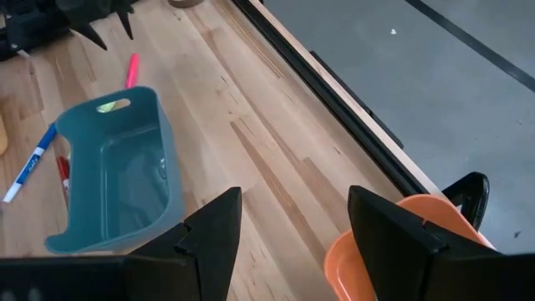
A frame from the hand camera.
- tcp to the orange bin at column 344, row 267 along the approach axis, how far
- 15.5 centimetres
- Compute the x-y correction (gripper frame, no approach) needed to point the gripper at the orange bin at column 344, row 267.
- right by 7.4 centimetres, then down by 18.7 centimetres
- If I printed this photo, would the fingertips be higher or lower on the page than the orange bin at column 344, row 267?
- higher
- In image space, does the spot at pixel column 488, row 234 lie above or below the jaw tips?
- below
